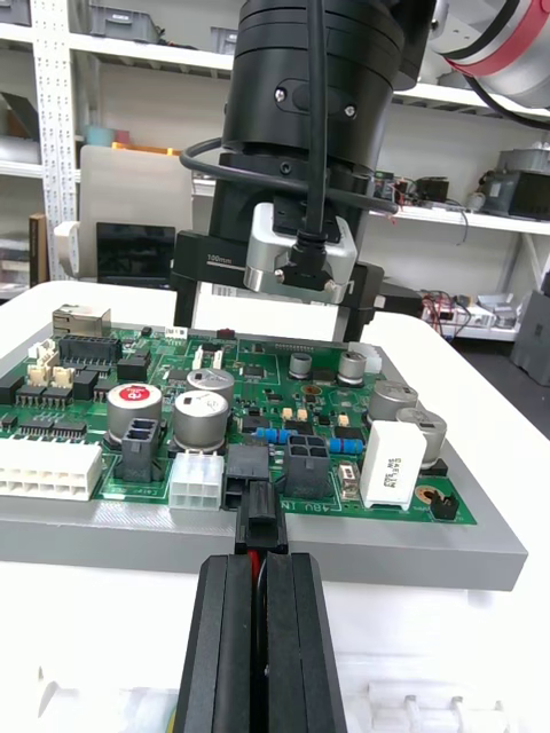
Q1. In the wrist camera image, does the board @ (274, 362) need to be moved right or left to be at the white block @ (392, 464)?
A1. right

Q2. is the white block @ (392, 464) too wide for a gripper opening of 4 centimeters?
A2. no

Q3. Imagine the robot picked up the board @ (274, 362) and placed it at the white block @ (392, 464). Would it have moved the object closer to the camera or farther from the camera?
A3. closer

